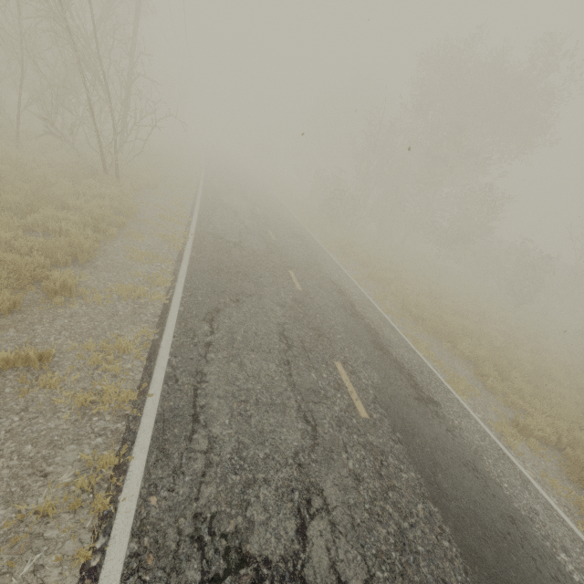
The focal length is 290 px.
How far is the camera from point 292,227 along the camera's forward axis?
18188 millimetres

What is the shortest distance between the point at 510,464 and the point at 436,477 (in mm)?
2499

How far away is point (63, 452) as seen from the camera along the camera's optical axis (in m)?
3.37

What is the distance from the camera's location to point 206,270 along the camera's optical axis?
27.7 ft

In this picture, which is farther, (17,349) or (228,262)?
(228,262)

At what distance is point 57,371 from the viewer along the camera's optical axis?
3.99m

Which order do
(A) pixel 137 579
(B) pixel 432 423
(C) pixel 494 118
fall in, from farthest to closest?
(C) pixel 494 118
(B) pixel 432 423
(A) pixel 137 579

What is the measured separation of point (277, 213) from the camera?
2061 centimetres

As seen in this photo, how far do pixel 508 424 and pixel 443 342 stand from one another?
3439mm

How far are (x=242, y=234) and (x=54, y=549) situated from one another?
11.2 m

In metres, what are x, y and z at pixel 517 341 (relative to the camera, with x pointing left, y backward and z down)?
(-11.23, -14.52, 2.47)

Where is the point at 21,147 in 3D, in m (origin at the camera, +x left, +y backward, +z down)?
(11.08, -11.95, -5.92)

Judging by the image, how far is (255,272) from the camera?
952 cm

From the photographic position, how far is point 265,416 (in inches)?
181

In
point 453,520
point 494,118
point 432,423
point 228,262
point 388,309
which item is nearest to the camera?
point 453,520

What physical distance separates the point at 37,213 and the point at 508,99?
29.1m

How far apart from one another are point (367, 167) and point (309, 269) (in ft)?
50.8

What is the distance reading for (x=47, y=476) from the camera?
10.2ft

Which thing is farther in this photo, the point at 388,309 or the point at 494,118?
the point at 494,118

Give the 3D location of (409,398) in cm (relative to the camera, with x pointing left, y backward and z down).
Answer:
(-263, -654, 238)

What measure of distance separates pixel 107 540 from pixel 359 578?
2.60 metres

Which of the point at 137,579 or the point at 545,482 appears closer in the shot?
the point at 137,579

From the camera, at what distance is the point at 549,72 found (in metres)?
20.6
